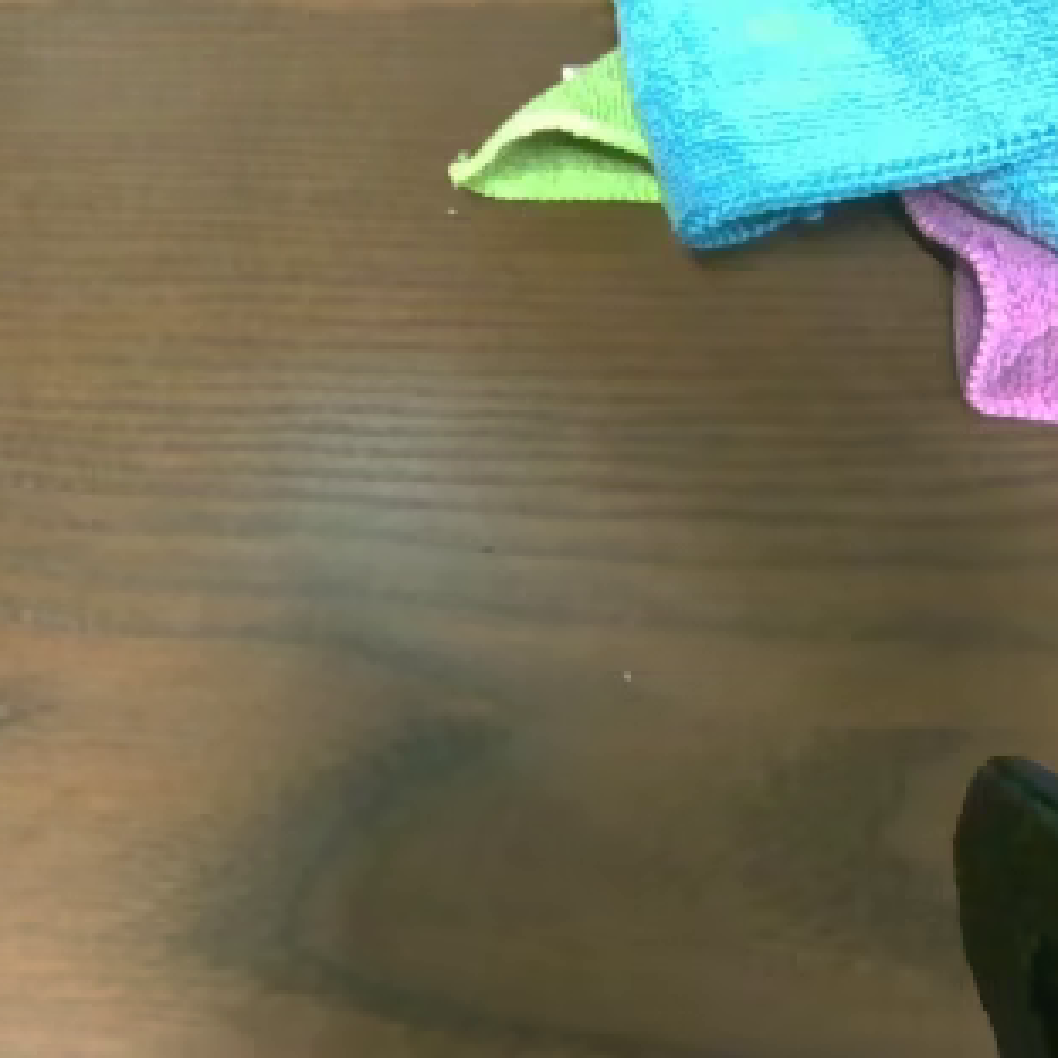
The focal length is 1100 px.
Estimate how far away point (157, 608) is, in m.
0.198
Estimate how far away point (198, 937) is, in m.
0.172
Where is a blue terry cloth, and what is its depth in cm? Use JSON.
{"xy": [934, 8], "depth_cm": 20.9}
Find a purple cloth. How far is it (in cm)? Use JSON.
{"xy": [1052, 330], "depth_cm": 22.0}
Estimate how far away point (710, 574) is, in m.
0.205
